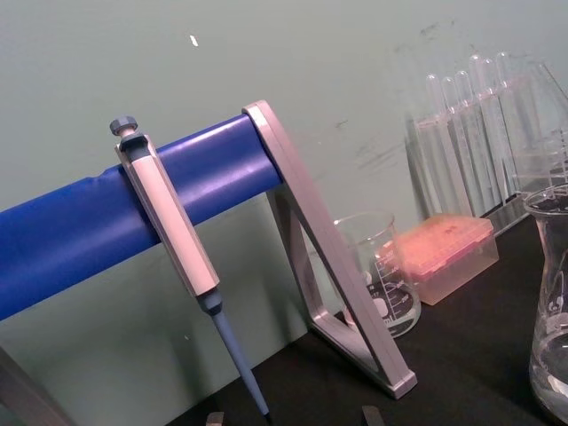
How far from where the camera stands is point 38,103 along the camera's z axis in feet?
1.192

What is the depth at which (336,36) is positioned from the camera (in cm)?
48.8

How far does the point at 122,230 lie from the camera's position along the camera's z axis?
25.2cm

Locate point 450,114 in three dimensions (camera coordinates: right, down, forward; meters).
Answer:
(0.266, -0.150, 0.561)

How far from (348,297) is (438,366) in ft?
0.433

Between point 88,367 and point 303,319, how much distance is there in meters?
0.274

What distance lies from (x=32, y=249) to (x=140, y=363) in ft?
0.817

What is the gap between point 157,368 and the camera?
431mm

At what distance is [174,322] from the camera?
44.1cm

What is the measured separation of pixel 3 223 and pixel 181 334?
0.269m

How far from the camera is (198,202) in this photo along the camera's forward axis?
10.54 inches

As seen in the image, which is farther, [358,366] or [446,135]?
[446,135]

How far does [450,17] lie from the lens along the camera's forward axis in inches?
22.47

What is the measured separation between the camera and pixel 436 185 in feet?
1.875

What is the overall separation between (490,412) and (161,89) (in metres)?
0.467

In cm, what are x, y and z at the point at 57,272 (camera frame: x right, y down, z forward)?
(-15.6, 4.4, 23.6)

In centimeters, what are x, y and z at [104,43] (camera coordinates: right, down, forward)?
(-20.3, -18.4, 38.8)

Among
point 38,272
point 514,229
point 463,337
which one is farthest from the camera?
point 514,229

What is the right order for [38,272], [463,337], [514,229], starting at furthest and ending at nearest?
[514,229], [463,337], [38,272]

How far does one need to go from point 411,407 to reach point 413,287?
14.0 cm

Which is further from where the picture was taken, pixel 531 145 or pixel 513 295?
pixel 531 145

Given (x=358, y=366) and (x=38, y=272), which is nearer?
(x=38, y=272)

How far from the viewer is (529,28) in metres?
0.649
